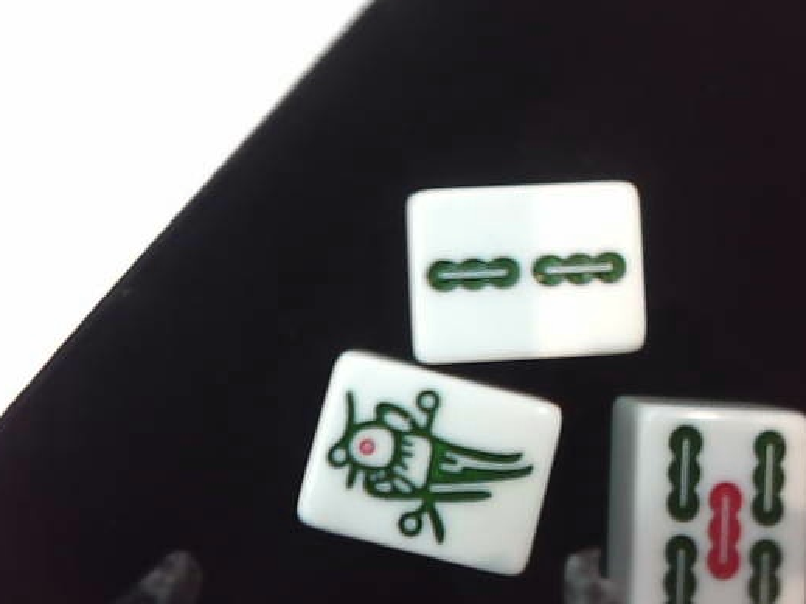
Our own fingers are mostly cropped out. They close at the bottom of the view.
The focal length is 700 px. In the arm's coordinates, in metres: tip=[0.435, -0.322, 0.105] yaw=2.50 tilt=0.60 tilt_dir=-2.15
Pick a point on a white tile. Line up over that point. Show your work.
White tile: pixel (429, 465)
Where the gripper would land: (396, 535)
Error right in the image ≈ 0.006 m
Error up in the image ≈ 0.013 m
Image right, in the arm's axes = (cos(yaw), sin(yaw)) = (cos(2.50), sin(2.50)) = (-0.801, 0.598)
Image up, in the arm's axes = (-sin(yaw), cos(yaw)) = (-0.598, -0.801)
Move = error right × image right + error up × image up = 0.006 × (-0.801, 0.598) + 0.013 × (-0.598, -0.801) = (-0.013, -0.007) m
New position = tip + move = (0.435, -0.322) + (-0.013, -0.007) = (0.422, -0.329) m
Distance to move = √((-0.013)² + (-0.007)²) = 0.015 m
Lined up to begin with (within 0.02 m)? 0.015 < 0.02, so yes
